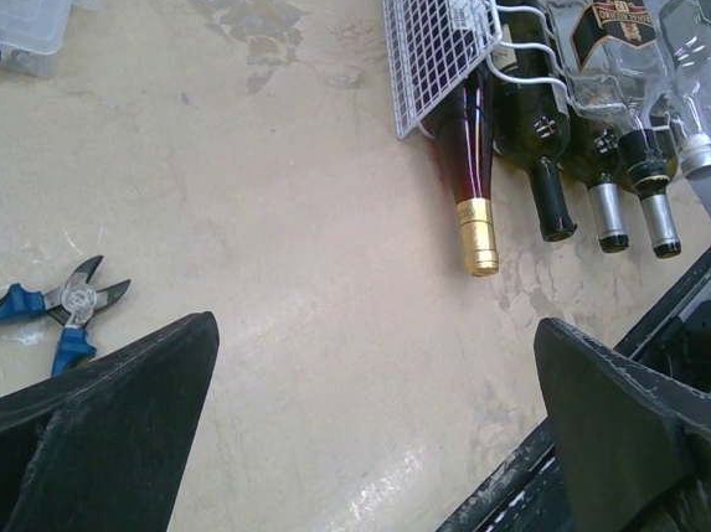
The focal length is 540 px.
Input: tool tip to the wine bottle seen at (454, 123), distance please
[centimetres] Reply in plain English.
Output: The gap from the gripper tips to the wine bottle seen at (454, 123) is around 35.6 centimetres.
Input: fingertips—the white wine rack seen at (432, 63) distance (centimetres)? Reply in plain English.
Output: The white wine rack seen at (432, 63) is located 36.9 centimetres from the end effector's fingertips.
